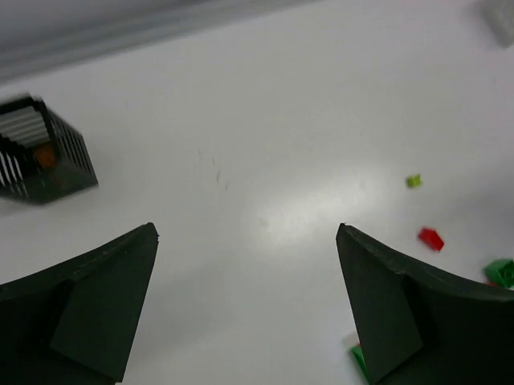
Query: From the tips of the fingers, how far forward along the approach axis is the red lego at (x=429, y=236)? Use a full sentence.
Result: Along the tool axis, the red lego at (x=429, y=236) sits beyond the tool tip by 148 millimeters.
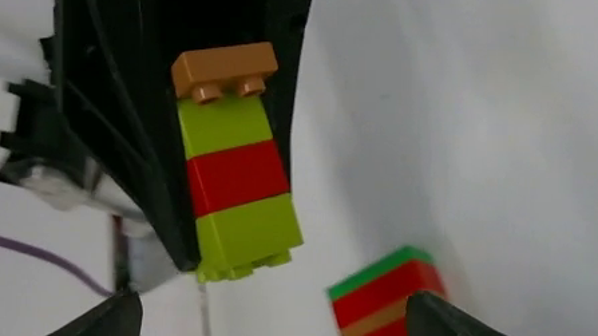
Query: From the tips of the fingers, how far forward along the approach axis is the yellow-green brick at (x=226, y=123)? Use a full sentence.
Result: Along the tool axis, the yellow-green brick at (x=226, y=123) sits beyond the tool tip by 60 millimeters.
